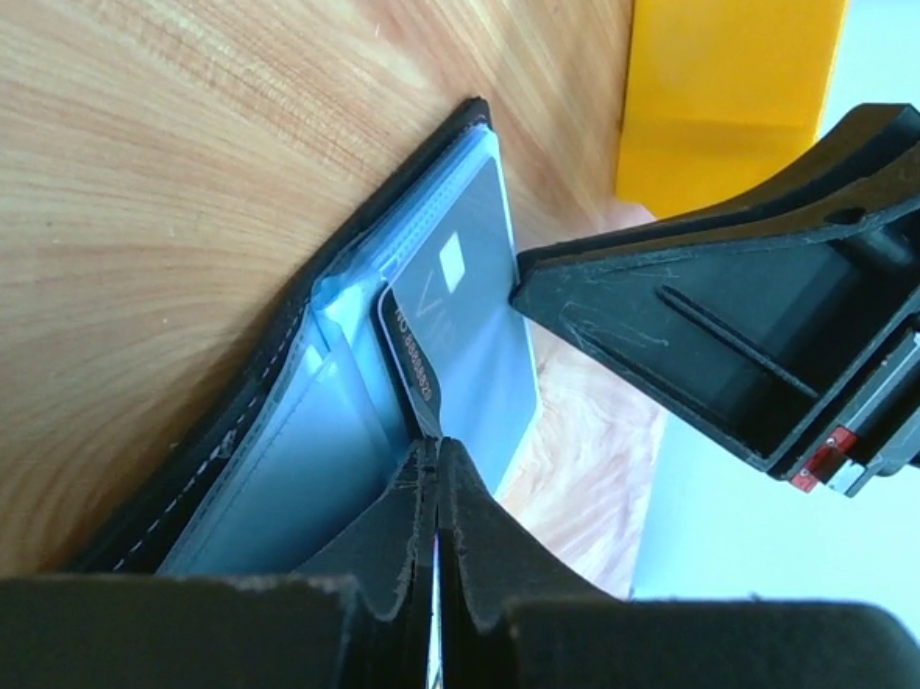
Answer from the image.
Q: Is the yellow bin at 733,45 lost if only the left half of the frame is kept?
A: Yes.
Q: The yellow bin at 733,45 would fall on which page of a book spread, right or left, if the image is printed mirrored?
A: Left.
